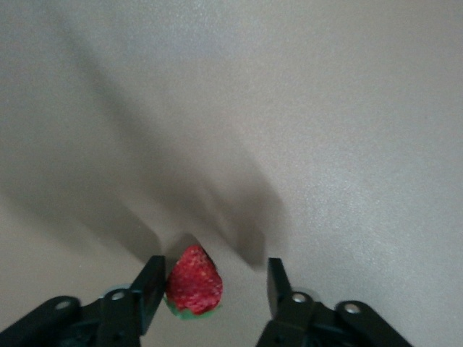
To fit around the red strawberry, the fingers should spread 3 cm.
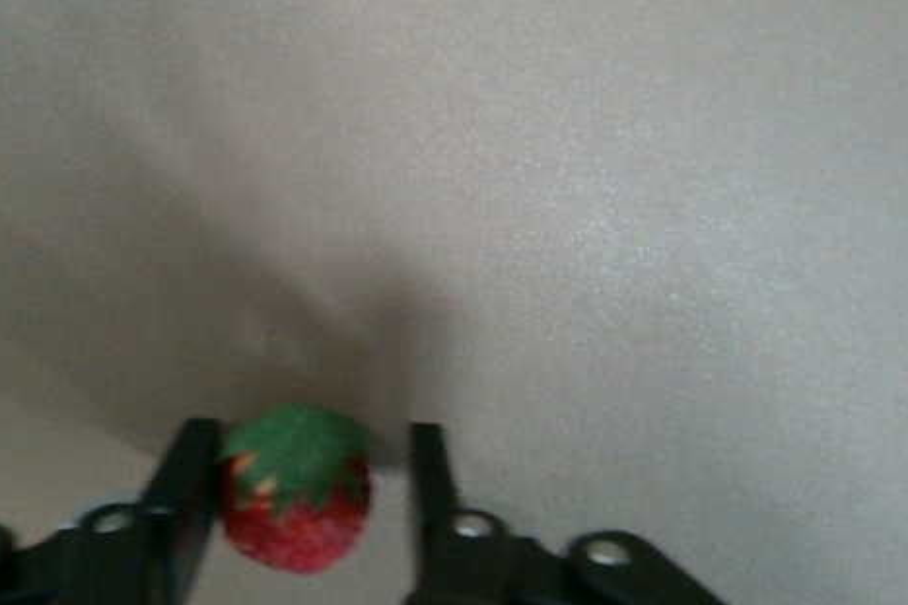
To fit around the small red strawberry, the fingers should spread 3 cm.
